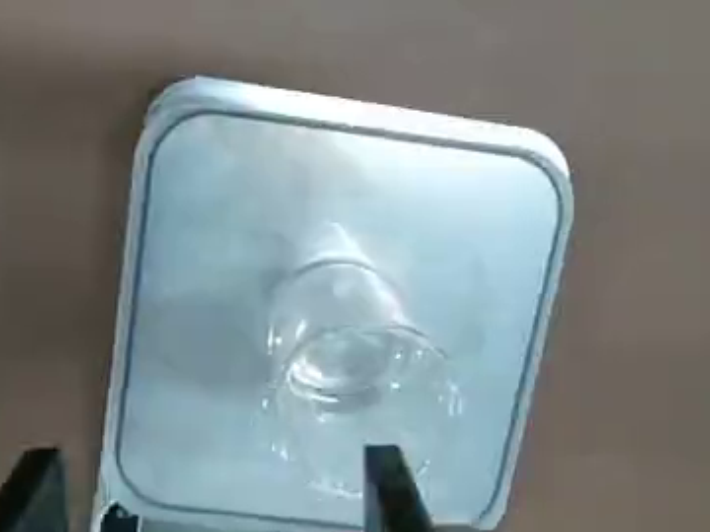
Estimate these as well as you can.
Q: How far is the white electronic scale @ (336, 337) from my fingertips? Tell me briefly.
A: roughly 10.6 cm
